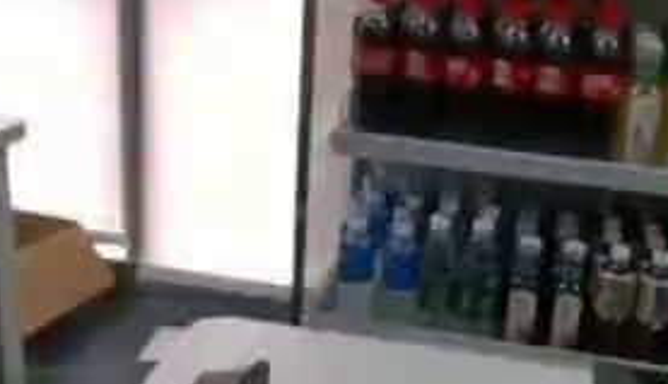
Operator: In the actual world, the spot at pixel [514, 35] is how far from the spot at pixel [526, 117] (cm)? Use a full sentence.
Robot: The spot at pixel [514, 35] and the spot at pixel [526, 117] sit about 13.2 centimeters from each other.
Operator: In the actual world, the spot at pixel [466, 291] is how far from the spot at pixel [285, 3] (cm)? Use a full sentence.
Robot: The spot at pixel [466, 291] and the spot at pixel [285, 3] sit about 93.8 centimeters from each other.
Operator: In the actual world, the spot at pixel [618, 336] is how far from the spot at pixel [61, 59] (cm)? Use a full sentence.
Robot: The spot at pixel [618, 336] and the spot at pixel [61, 59] sit about 155.7 centimeters from each other.
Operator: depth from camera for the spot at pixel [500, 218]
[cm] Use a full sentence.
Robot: The spot at pixel [500, 218] has a depth from the camera of 137.3 centimeters.
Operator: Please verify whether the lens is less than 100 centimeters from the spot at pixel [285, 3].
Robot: No
